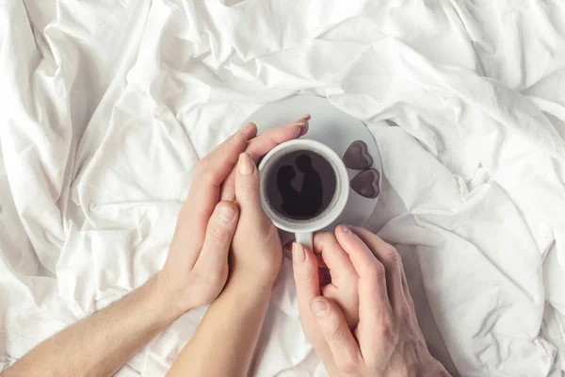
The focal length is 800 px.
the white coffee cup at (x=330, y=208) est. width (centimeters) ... 8.0
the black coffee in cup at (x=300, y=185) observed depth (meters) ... 0.746
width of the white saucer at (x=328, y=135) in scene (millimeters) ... 138
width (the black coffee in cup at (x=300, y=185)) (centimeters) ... 6.8
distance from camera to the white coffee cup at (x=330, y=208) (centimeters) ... 72.3
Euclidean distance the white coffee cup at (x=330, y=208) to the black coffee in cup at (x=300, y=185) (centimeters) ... 4.1
